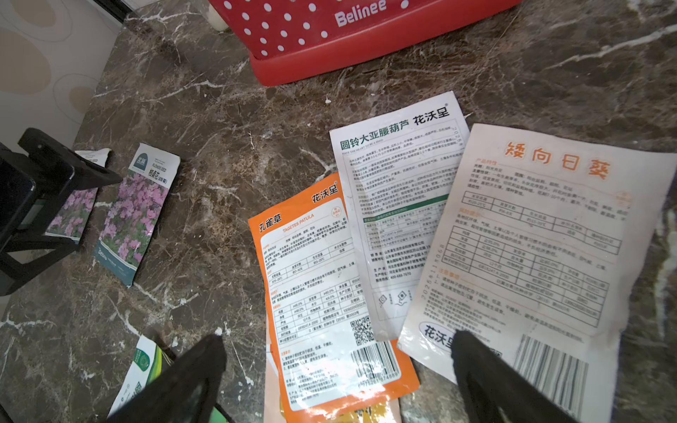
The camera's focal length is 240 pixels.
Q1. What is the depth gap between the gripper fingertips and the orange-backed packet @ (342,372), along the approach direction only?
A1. about 1.8 in

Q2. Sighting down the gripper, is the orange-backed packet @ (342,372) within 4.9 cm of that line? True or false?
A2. false

